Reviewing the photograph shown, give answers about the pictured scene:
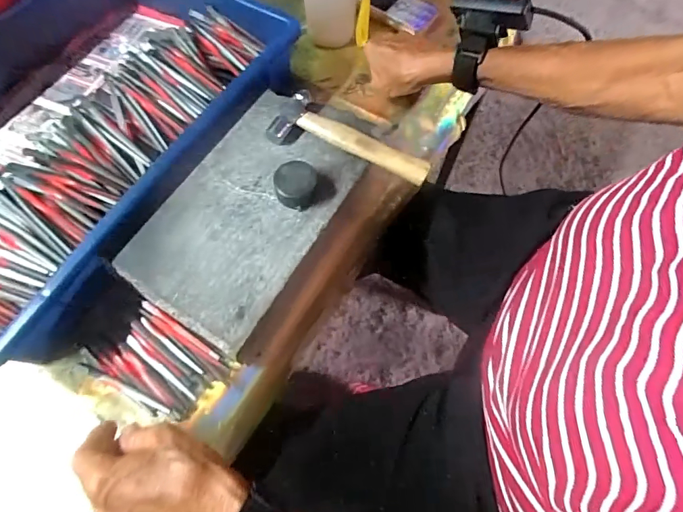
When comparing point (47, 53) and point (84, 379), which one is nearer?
point (84, 379)

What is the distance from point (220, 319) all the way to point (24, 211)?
202mm

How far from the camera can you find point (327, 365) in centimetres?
92.0

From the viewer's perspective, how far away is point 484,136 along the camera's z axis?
1140mm

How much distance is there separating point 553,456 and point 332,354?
696 mm

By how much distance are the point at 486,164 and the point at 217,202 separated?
94.1cm

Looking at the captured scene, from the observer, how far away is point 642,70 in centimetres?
32.9

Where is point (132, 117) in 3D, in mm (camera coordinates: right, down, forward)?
(-202, -134, 414)

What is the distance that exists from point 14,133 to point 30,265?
0.20 metres

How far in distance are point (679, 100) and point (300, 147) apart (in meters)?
0.30

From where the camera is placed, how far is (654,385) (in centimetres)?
19.5

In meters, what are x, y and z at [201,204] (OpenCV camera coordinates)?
(-0.123, -0.046, 0.380)

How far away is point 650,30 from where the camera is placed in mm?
1277

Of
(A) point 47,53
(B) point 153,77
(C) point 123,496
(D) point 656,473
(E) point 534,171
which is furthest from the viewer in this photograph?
(E) point 534,171

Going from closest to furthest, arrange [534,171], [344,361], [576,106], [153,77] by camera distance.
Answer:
[576,106] < [153,77] < [344,361] < [534,171]

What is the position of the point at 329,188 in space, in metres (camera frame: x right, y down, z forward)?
(-0.011, -0.061, 0.392)

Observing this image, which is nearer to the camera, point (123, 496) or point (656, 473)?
point (656, 473)

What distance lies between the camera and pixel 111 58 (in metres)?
0.51

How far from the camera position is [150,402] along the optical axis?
35.4 cm

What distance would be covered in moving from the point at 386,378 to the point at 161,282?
65.6 centimetres

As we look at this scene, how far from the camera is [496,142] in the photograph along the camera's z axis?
1141mm

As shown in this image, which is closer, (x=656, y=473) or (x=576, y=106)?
(x=656, y=473)

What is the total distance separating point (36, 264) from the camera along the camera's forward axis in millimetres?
360
